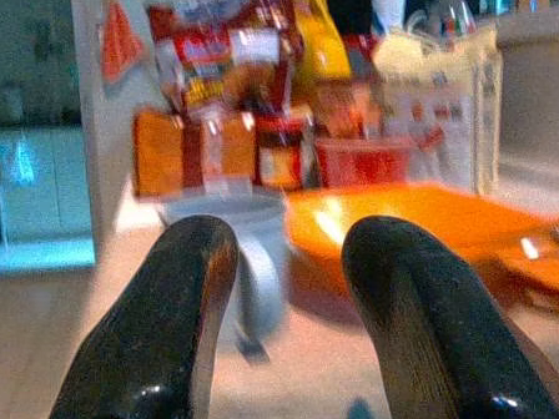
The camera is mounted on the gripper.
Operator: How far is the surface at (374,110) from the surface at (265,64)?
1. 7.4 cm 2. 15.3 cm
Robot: 2
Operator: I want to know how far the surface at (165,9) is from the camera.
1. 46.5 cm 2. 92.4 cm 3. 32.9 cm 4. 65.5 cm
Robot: 4
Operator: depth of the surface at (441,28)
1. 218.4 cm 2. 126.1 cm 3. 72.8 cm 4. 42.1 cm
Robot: 3
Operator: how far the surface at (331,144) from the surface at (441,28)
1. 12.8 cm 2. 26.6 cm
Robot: 2
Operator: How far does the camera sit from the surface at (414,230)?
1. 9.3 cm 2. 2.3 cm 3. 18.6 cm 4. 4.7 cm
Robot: 1
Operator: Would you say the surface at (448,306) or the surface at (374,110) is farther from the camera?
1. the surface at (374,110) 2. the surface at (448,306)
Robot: 1
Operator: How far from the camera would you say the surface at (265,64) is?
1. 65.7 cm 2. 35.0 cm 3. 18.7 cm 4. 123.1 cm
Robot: 1
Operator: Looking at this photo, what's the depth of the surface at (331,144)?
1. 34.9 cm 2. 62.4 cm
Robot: 2
